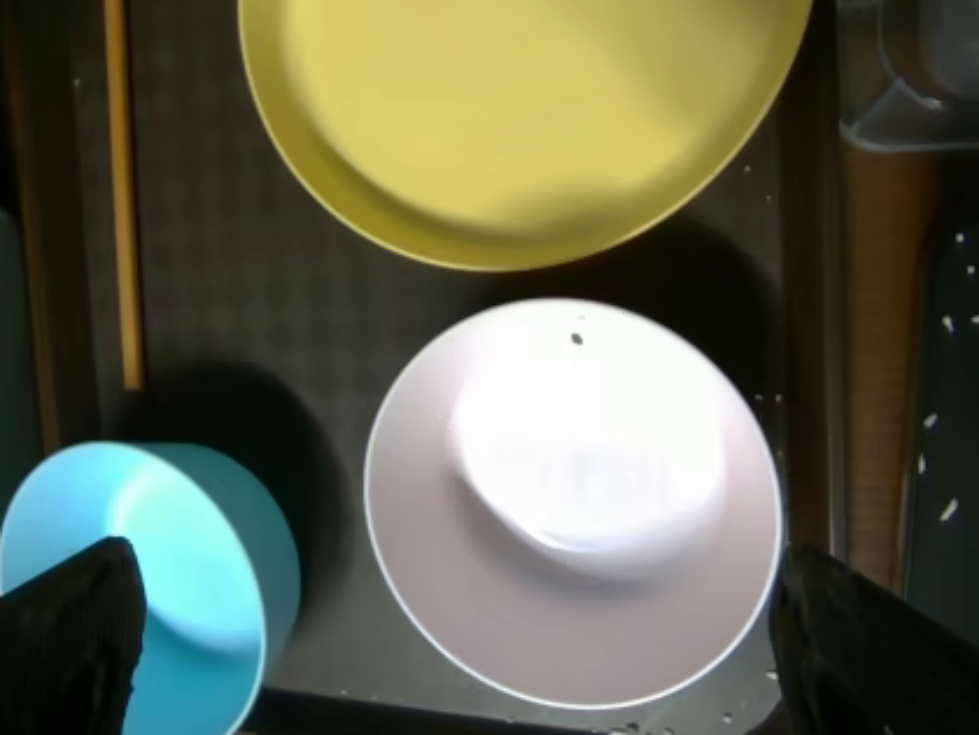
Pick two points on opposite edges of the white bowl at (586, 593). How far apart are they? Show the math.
Physical size ≈ 12.0 cm
Edge pixels: (421, 352), (724, 656)
Size in pixels = √((724 − 421)² + (656 − 352)²) = 429 px
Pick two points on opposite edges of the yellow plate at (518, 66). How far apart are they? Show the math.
Physical size ≈ 17.1 cm
Edge pixels: (255, 92), (775, 92)
Size in pixels = 775 − 255 = 520 px
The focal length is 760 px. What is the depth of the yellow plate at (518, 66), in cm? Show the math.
Depth = focal length × physical size ÷ size in pixels = 760 × 17.1 ÷ 520 = 25.0 cm
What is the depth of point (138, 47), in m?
0.30
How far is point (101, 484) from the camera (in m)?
0.30
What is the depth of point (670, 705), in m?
0.26
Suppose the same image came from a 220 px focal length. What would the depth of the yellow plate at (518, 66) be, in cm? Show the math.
Depth = focal length × physical size ÷ size in pixels = 220 × 17.1 ÷ 520 = 7.2 cm
